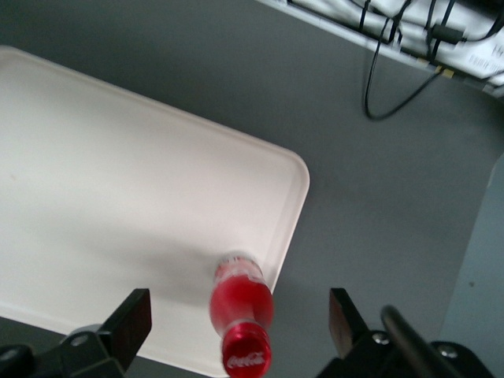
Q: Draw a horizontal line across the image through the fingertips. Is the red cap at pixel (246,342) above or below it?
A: below
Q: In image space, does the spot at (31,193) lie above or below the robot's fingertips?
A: above
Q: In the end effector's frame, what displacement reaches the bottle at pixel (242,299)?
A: right: 0 millimeters / down: 29 millimeters / forward: 49 millimeters
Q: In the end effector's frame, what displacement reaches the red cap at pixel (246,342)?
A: right: 5 millimeters / down: 28 millimeters / forward: 0 millimeters
